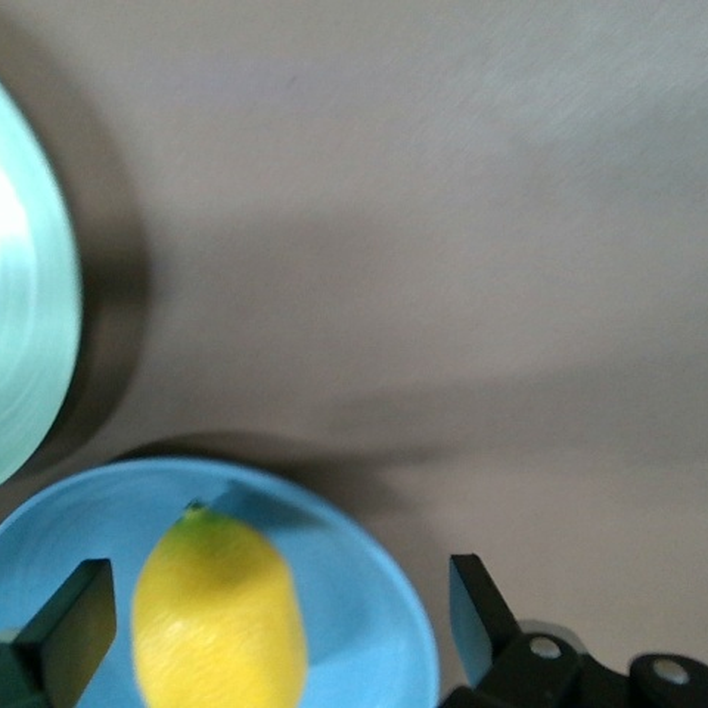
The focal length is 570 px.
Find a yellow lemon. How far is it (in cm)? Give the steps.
Pixel: (217, 605)
Endpoints: (133, 605), (298, 605)
Size in pixels = 298 - 133 = 165 px
Real size ≈ 5.8 cm
Depth = focal length × real size / size in pixels = 570 × 5.8 / 165 = 20.0 cm
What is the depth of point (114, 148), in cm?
20.0
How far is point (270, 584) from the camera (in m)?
0.203
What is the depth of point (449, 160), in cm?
19.1
